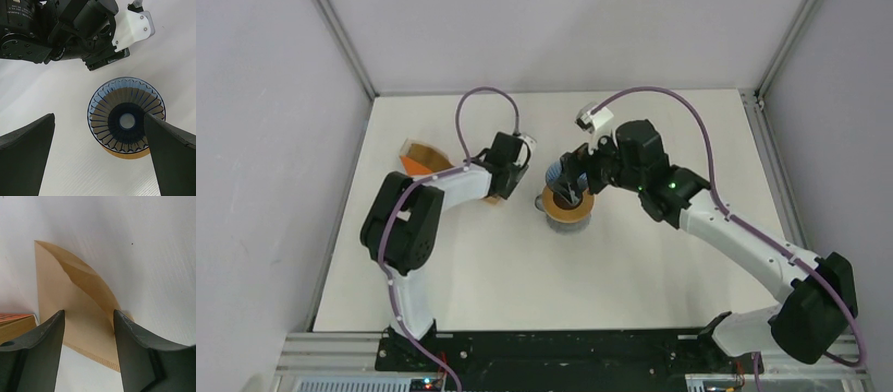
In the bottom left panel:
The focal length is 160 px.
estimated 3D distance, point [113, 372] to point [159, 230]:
14.7 cm
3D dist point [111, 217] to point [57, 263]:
6.2 cm
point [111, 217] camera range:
13.3 cm
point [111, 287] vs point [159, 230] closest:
point [159, 230]
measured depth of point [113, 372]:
17.5 cm
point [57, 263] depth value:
14.7 cm
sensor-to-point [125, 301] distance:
14.8 cm
